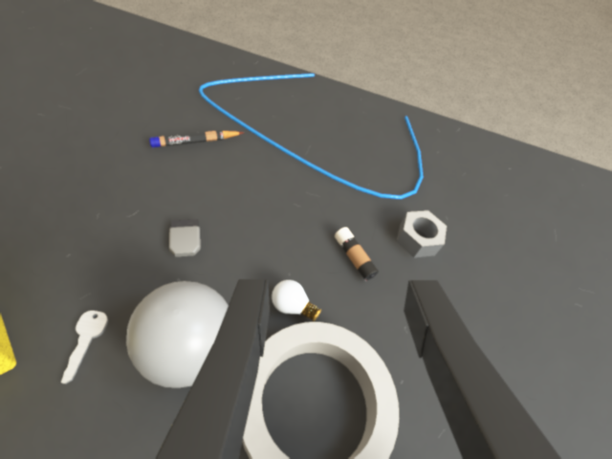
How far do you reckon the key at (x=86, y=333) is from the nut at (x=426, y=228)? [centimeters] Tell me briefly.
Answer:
My estimate is 29.9 centimetres.
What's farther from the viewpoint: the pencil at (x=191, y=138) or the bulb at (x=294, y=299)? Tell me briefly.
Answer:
That's the pencil.
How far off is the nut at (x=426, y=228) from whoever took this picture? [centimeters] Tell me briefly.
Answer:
About 36.3 centimetres.
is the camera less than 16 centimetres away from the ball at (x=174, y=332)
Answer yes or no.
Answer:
no
